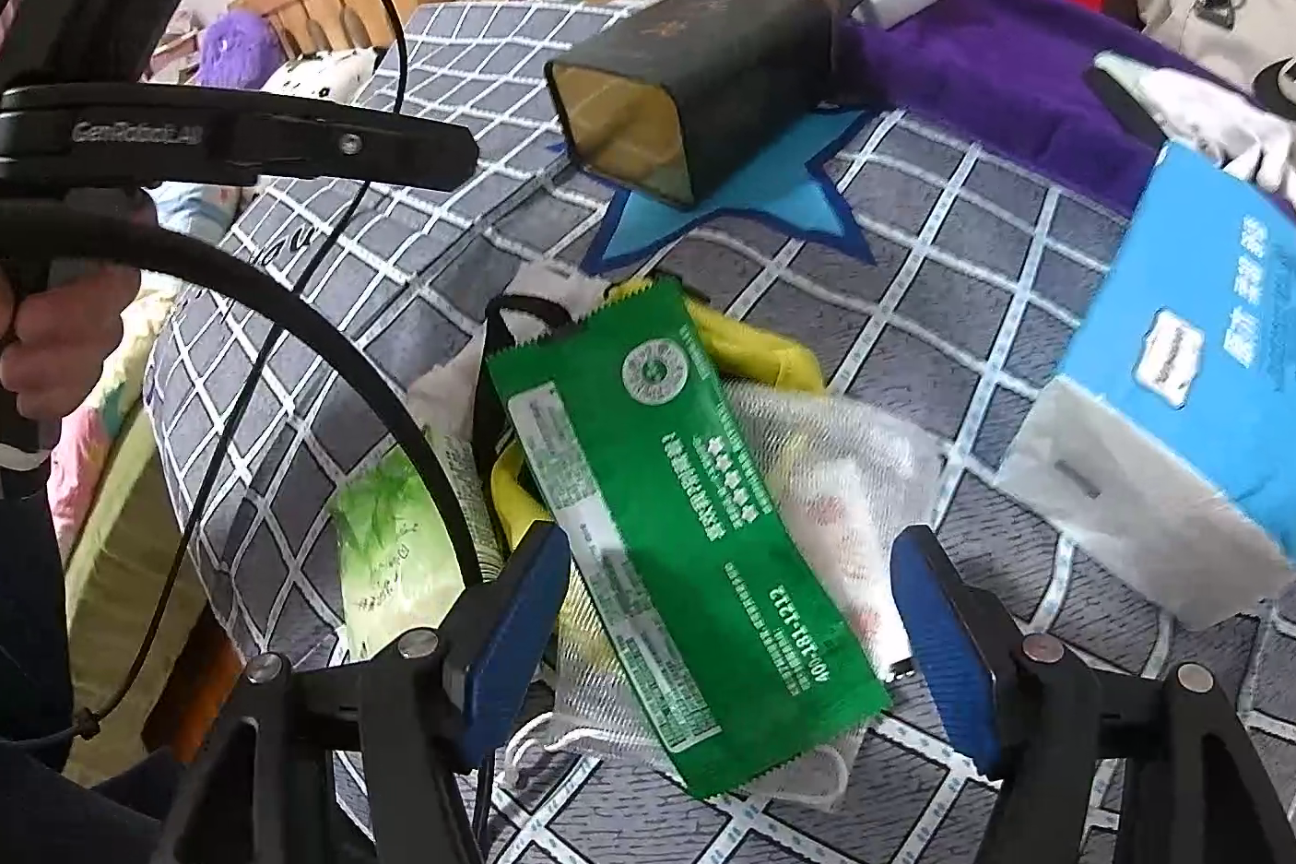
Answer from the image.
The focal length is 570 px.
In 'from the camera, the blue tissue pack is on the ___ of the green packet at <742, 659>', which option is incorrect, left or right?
left
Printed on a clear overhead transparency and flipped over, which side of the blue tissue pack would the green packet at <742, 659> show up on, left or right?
right
